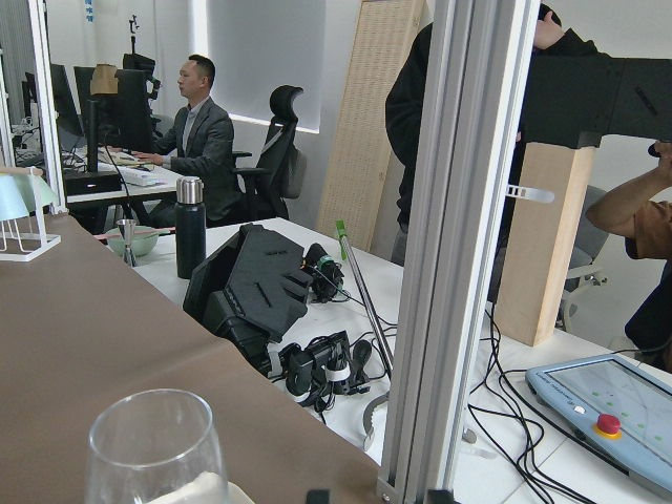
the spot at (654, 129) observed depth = 0.755 meters
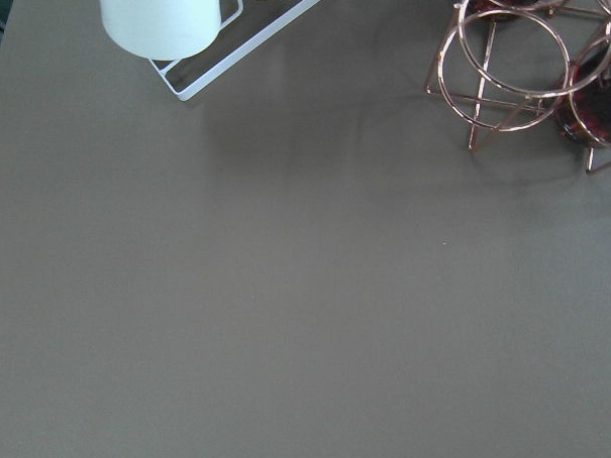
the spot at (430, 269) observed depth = 0.365 meters
